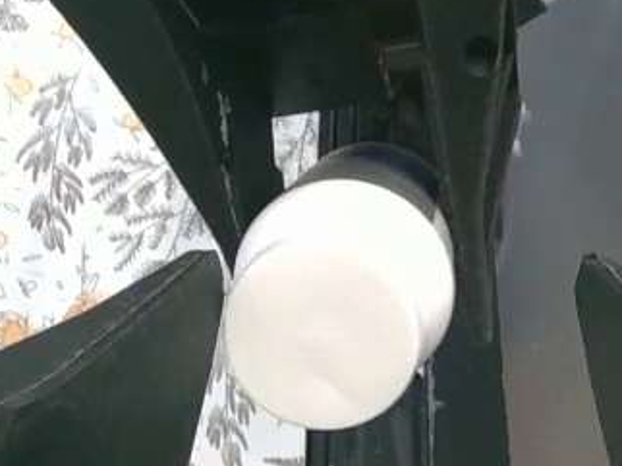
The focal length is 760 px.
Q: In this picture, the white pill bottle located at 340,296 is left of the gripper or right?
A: For the white pill bottle located at 340,296, it's left.
